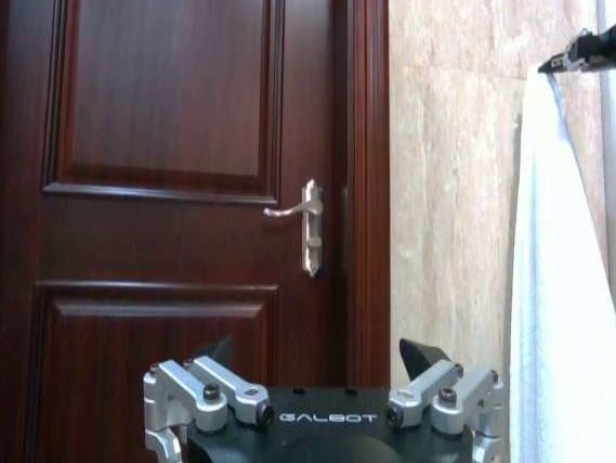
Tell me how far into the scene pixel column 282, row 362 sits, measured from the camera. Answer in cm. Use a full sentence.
The camera sees pixel column 282, row 362 at a depth of 68.6 cm.
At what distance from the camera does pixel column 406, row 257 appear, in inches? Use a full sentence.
From where the picture was taken, pixel column 406, row 257 is about 25.6 in away.
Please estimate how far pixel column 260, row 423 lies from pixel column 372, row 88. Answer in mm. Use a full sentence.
The estimated distance from pixel column 372, row 88 to pixel column 260, row 423 is 597 mm.
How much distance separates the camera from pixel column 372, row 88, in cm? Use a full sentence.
Along the camera's viewing axis, pixel column 372, row 88 is 64.6 cm out.
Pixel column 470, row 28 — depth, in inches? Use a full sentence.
Pixel column 470, row 28 is at a depth of 28.2 in.
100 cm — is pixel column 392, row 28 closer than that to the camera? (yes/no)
Yes
